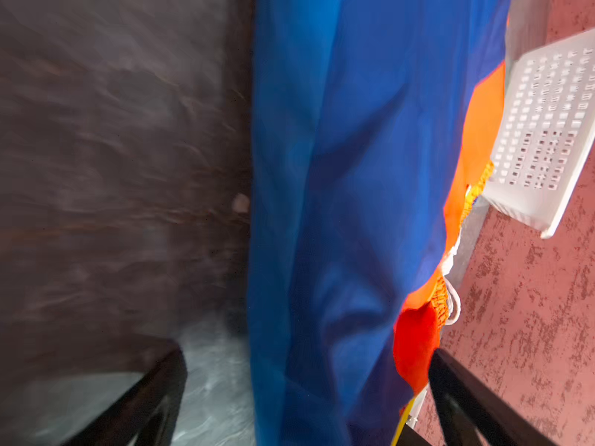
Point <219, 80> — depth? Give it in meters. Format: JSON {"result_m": 0.080}
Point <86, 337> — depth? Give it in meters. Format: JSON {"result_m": 0.074}
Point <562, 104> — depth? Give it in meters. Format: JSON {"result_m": 0.302}
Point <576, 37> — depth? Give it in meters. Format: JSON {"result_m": 0.301}
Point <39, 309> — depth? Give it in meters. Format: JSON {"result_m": 0.065}
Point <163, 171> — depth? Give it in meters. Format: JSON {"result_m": 0.076}
